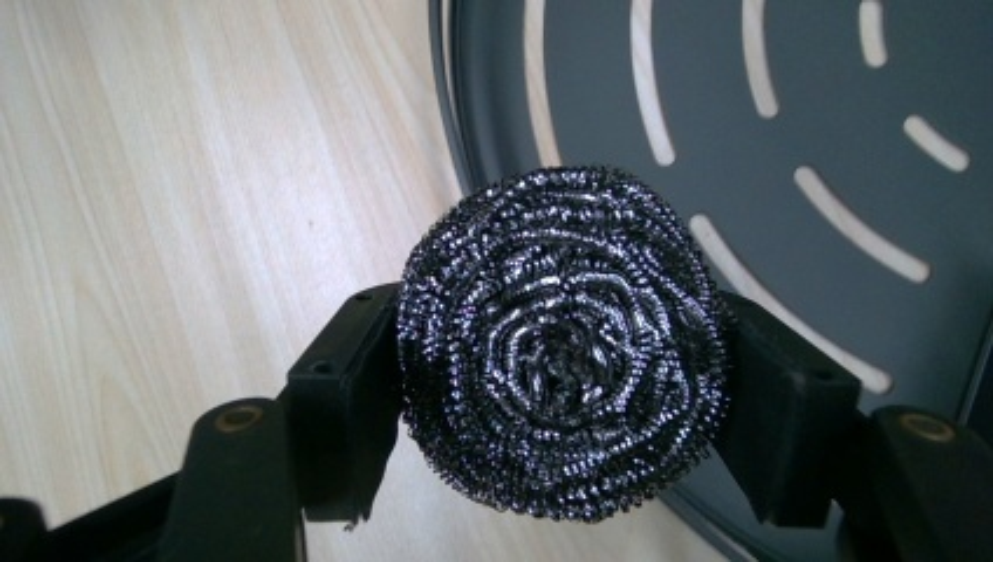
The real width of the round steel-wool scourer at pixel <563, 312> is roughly 5 cm.
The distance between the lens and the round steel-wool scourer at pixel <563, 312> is 7 cm.
